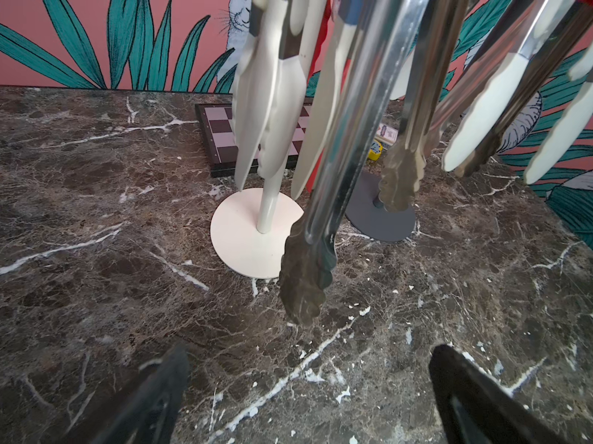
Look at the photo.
> depth of the spot at (320,91)
About 0.135 metres
> Which is further into the scene, the spot at (446,181) or the spot at (142,313)?
The spot at (446,181)
> I need to know which of the spot at (22,126) and the spot at (496,172) is farther from the camera.
The spot at (496,172)
> camera to the spot at (334,25) distance pls
About 0.117 metres
> Estimate the distance from the camera to the spot at (583,279).
About 0.441 metres
> How far does the spot at (496,172) sit from the spot at (320,91)?
About 0.656 metres
